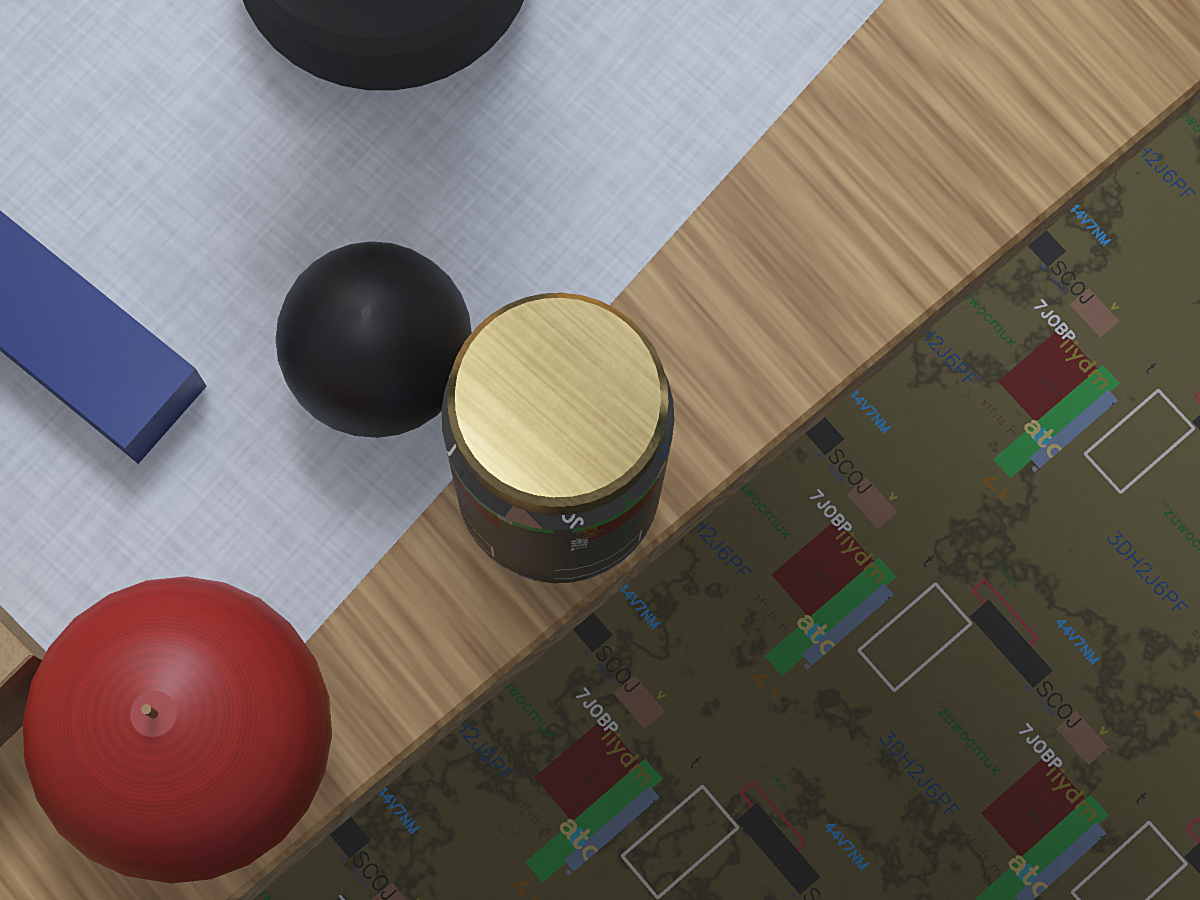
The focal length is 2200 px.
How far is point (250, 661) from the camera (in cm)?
57.5
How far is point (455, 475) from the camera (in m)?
0.58
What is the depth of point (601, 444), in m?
0.55
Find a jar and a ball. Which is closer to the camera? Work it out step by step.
Jar: at (558, 436), depth ≈ 54.9 cm
Ball: at (371, 338), depth ≈ 60.8 cm
Compare the depths: 54.9 < 60.8
Answer: jar
